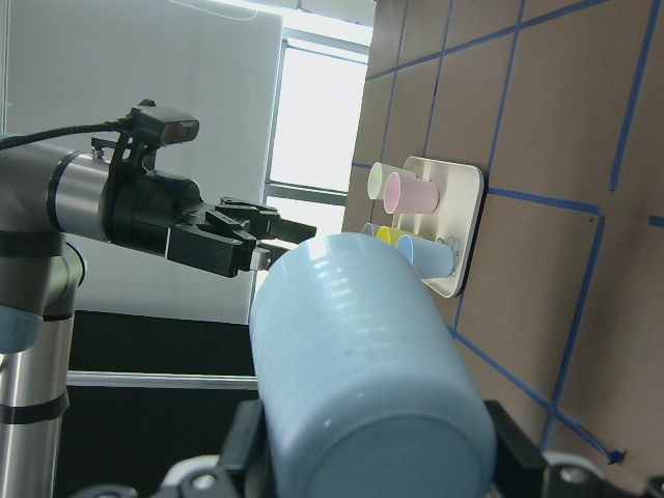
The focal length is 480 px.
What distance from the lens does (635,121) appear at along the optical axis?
49.4 cm

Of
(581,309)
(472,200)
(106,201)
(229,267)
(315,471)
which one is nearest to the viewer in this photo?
(315,471)

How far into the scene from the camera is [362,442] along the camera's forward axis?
0.361ft

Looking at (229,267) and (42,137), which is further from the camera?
(42,137)

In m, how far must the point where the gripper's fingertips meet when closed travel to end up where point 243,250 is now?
0.223

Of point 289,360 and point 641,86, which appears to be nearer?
point 289,360

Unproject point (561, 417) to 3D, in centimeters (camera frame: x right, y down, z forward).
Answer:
(25.8, 19.8, 55.2)

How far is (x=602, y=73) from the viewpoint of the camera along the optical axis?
54.4cm

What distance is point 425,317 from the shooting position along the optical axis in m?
0.134

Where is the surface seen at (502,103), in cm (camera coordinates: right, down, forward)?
(25.0, -21.7, 72.7)

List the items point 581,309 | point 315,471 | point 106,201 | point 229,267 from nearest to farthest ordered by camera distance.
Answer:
point 315,471 → point 229,267 → point 106,201 → point 581,309

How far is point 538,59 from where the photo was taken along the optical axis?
652 millimetres

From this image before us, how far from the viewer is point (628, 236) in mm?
491

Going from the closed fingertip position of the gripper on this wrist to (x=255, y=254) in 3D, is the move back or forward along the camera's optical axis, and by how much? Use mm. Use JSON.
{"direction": "forward", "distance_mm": 203}

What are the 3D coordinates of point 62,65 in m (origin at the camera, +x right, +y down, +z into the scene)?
(-1.244, -0.815, 2.160)

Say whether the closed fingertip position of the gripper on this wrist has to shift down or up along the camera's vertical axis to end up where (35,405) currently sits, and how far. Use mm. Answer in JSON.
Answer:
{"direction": "down", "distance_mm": 110}

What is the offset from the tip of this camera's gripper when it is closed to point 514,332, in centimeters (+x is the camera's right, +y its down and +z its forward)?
(22.7, 5.7, 48.8)

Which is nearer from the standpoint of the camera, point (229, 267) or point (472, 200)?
point (229, 267)

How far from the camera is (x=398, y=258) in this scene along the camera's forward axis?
0.163 metres

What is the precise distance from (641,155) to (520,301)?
0.781ft

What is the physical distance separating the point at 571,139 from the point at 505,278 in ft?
0.672

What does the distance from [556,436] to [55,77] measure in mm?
2435

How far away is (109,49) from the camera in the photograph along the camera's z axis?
2.181m

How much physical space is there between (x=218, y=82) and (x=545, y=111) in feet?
6.567

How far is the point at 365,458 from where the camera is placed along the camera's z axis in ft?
0.366

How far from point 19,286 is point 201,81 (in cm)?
210.7

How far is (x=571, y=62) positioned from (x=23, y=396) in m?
0.736
